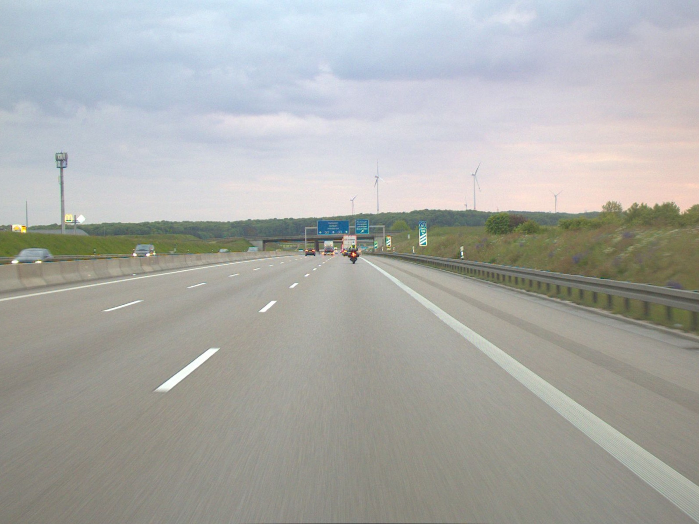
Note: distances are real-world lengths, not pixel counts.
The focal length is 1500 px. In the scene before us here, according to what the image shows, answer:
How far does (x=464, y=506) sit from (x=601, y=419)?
14.7 ft

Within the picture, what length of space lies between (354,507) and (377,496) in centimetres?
43

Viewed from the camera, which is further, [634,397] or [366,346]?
[366,346]

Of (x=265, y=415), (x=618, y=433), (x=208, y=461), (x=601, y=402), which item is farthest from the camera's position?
(x=601, y=402)

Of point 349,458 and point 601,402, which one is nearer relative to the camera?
point 349,458

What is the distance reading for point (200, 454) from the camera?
10754 mm

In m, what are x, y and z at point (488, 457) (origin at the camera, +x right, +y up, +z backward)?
(0.98, -1.38, -10.59)

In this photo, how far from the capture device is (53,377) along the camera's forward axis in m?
16.6

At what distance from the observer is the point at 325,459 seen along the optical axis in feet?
34.3

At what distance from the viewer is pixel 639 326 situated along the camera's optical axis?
2685cm

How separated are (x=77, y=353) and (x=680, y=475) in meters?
11.9

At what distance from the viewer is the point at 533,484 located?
372 inches

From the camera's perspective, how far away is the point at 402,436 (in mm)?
11644

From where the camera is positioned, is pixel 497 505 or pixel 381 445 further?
pixel 381 445

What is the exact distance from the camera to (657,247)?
150 ft

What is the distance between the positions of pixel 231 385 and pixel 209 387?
0.24m

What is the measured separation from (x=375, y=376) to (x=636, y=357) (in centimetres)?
450

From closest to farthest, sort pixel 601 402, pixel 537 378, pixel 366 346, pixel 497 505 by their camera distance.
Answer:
pixel 497 505 < pixel 601 402 < pixel 537 378 < pixel 366 346

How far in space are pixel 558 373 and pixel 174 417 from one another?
6007mm

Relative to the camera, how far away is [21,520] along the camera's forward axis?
8.20 meters

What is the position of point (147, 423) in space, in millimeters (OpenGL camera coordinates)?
(-1687, -1344, -12546)

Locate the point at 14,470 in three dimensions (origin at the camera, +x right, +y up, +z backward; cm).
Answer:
(-222, -138, -996)

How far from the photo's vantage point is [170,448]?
11031 millimetres
